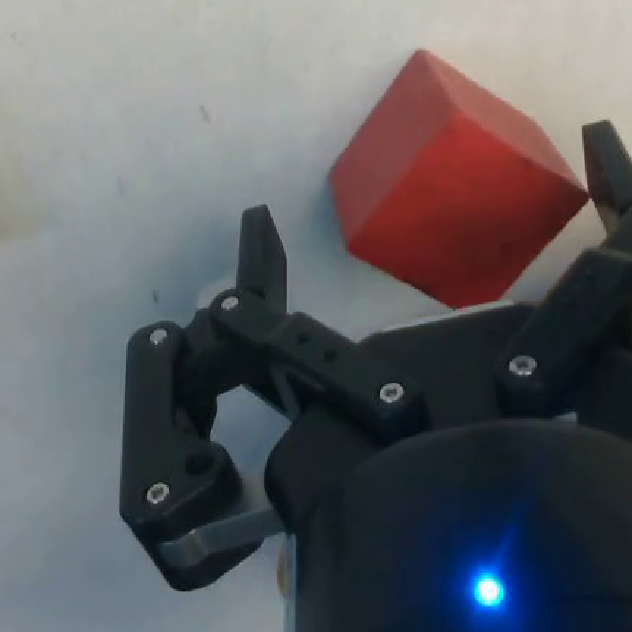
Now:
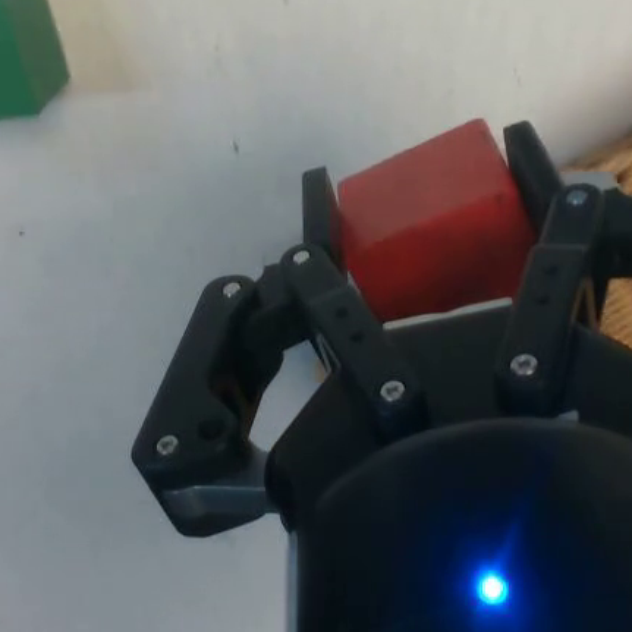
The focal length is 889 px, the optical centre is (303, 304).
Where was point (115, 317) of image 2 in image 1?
[18, 495]
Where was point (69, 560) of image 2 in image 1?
out of view
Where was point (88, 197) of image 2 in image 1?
out of view
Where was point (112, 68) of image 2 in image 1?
out of view
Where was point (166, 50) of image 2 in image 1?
[50, 185]
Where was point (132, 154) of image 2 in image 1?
[19, 311]
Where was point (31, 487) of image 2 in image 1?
out of view
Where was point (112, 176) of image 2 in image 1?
out of view
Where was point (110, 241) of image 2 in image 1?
[2, 412]
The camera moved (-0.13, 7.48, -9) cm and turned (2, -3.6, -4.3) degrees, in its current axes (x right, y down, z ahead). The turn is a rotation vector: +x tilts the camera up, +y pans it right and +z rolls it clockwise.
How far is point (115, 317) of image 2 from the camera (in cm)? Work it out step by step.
In image 1: (18, 495)
Lens distortion: small
Without the rotation = (18, 495) rotated by (-2, 3.6, 4.3) degrees = (62, 504)
Disparity in y = 504 - 317 = 187 px
Pixels from centre = 504 - 304 = 200 px
Depth = (focal length × move down - pixels from centre × move ahead) / disparity = (889 × 7.48 - 200 × (-9)) / 187 = (6649.72 - (-1800)) / 187 = 8449.72 / 187 = 45.2 cm
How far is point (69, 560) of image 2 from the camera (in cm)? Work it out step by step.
In image 1: out of view, so can't triangulate
Depth ≈ 55.1 cm
